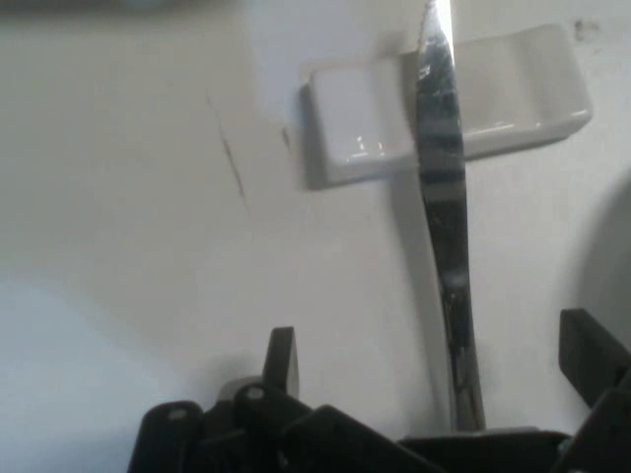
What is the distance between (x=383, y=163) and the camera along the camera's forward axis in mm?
215

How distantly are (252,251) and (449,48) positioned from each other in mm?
103

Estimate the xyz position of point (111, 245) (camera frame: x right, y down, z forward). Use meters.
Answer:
(-0.075, 0.004, 0.220)

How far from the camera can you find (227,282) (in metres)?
0.220

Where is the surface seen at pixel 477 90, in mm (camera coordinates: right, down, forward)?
(59, -53, 219)

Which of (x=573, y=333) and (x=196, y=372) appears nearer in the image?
(x=573, y=333)

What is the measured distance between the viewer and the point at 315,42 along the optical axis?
0.236 metres

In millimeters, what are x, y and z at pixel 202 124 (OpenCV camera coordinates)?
(-43, -43, 228)

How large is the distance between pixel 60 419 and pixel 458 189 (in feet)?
0.540

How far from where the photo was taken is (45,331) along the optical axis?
0.708 ft

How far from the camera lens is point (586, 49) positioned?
0.242 meters

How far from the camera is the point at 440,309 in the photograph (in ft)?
0.728

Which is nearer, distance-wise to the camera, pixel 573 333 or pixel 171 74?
pixel 573 333

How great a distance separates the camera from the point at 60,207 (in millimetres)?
222

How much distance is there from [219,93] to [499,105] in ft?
0.344

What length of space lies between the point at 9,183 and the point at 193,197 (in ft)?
0.221

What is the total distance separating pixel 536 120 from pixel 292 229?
0.097 metres

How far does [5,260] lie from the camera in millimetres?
218

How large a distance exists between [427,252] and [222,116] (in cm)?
9.4

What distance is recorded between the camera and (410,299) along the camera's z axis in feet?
0.729

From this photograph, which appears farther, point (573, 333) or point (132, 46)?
point (132, 46)
